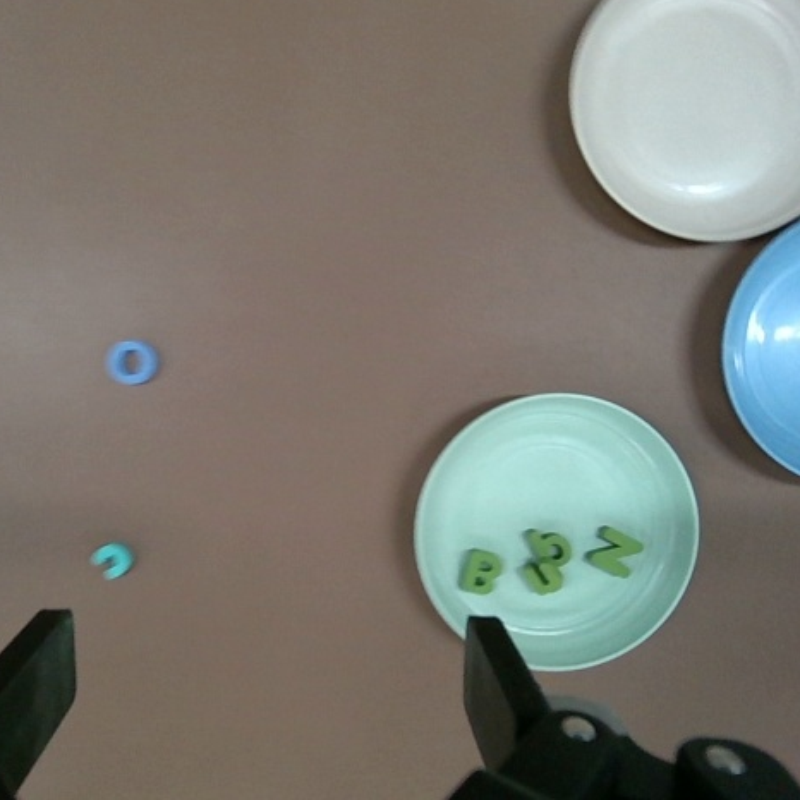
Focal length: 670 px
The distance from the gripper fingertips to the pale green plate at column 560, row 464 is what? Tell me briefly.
Estimated at 36 cm.

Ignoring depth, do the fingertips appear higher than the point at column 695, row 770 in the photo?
Yes.

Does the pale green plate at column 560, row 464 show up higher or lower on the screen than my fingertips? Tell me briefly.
In the photo, the pale green plate at column 560, row 464 appears higher than the fingertips.

